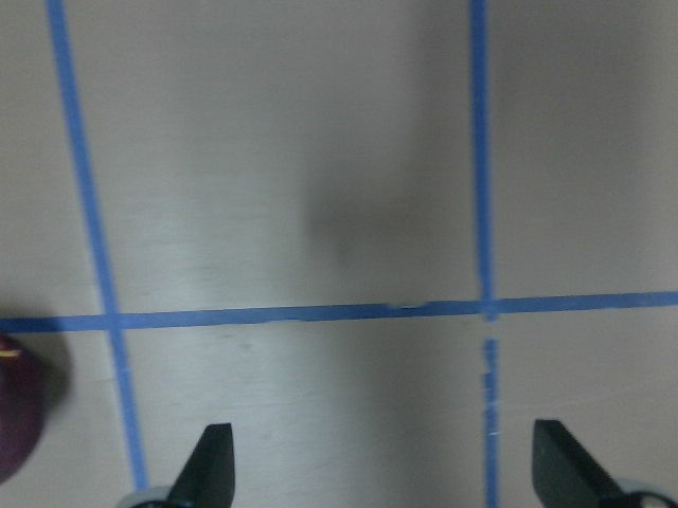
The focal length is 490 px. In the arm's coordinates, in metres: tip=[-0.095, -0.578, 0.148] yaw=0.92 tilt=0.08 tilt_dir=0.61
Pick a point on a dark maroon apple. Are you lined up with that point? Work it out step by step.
Dark maroon apple: at (22, 373)
Going straight down, the gripper lands at: (345, 312)
Gap right in the image ≈ -0.198 m
Gap up in the image ≈ -0.029 m
Image right, in the arm's axes = (cos(yaw), sin(yaw)) = (cos(0.92), sin(0.92)) = (0.606, 0.796)
Image up, in the arm's axes = (-sin(yaw), cos(yaw)) = (-0.796, 0.606)
Move = gap right × image right + gap up × image up = -0.198 × (0.606, 0.796) + (-0.029) × (-0.796, 0.606) = (-0.097, -0.175) m
New position = tip + move = (-0.095, -0.578) + (-0.097, -0.175) = (-0.192, -0.753) m
Length of the move = √((-0.097)² + (-0.175)²) = 0.200 m
Lined up (within 0.02 m)? 0.200 ≥ 0.02, so no
